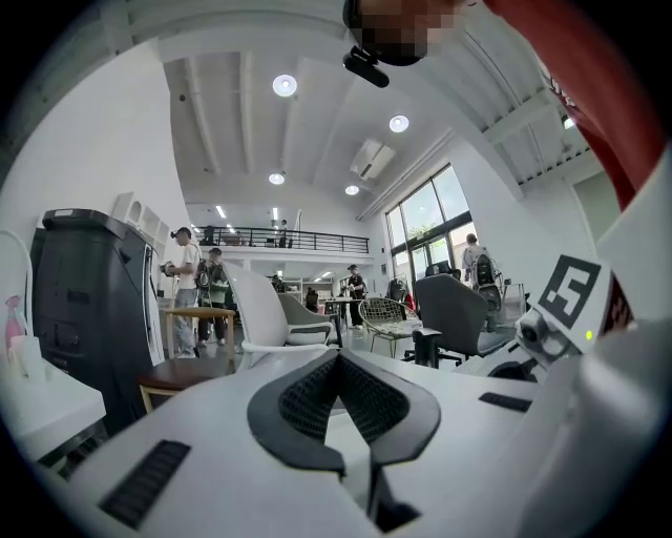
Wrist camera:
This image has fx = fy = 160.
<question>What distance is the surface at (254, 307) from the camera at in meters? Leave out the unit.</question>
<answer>0.619</answer>
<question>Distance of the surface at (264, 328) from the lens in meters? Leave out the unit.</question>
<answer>0.628</answer>
